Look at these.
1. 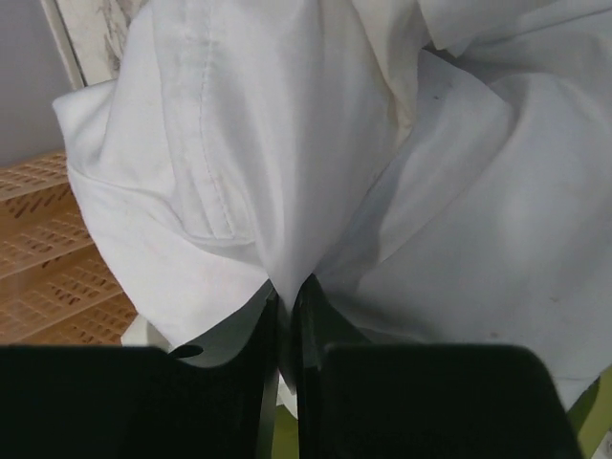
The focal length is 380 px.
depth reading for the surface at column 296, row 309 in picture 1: 4.6 inches
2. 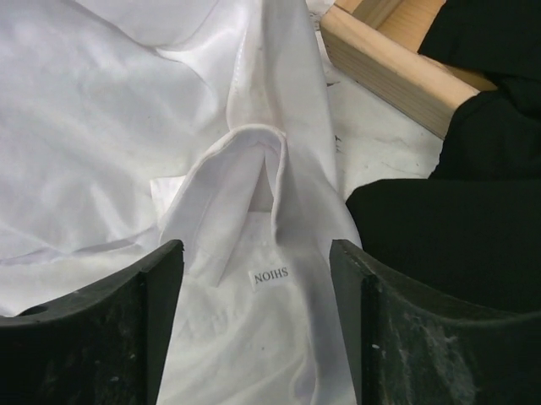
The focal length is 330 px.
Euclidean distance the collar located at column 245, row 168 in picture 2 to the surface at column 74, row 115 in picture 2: 4.2 inches
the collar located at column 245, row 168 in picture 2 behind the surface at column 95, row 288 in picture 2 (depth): 4.9 inches
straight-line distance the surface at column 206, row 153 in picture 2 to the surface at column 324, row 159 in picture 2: 3.0 inches
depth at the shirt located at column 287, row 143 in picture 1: 4.4 inches
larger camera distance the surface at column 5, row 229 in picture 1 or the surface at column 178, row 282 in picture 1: the surface at column 5, row 229 in picture 1
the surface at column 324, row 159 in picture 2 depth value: 8.4 inches
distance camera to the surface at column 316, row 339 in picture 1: 3.2 inches
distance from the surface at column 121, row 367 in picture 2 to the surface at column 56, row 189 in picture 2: 6.1 inches
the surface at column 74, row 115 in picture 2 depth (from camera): 7.7 inches
